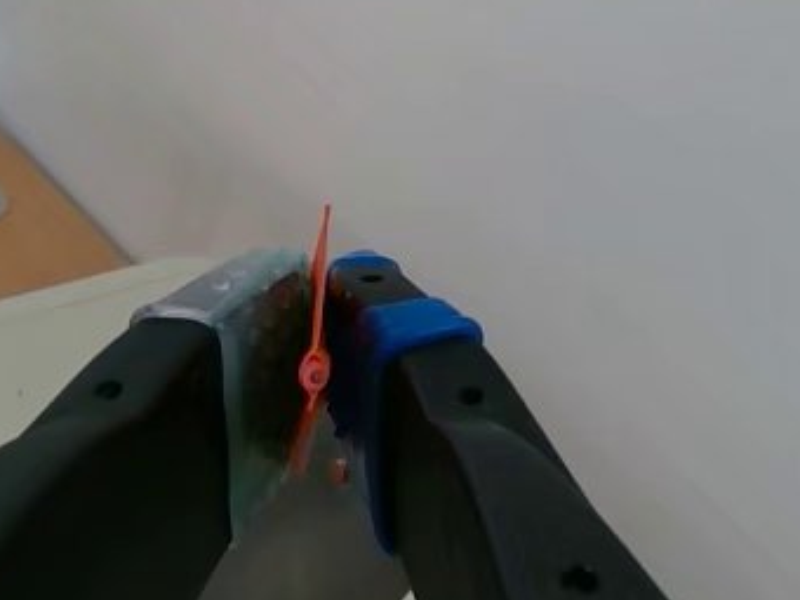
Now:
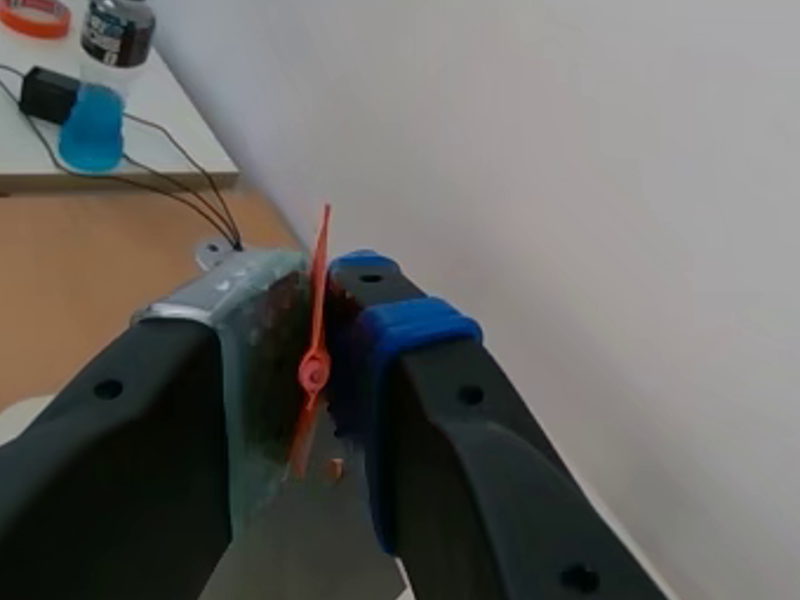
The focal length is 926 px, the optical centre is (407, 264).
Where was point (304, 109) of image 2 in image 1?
[27, 35]
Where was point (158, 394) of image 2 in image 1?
on the gripper
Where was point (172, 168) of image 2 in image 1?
out of view
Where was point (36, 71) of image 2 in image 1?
out of view
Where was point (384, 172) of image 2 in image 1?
[117, 89]
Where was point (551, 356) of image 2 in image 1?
[301, 243]
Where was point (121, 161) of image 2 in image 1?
out of view
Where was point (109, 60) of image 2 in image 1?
out of view
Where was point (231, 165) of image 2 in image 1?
out of view
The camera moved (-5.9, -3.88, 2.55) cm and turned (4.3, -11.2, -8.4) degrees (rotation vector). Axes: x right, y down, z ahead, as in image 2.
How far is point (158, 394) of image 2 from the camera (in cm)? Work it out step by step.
Same point in image 1: it moves with the camera, so can't triangulate
Estimated depth ≈ 8.8 cm
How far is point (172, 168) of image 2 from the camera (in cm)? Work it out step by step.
Same point in image 1: out of view, so can't triangulate
Estimated depth ≈ 105.2 cm
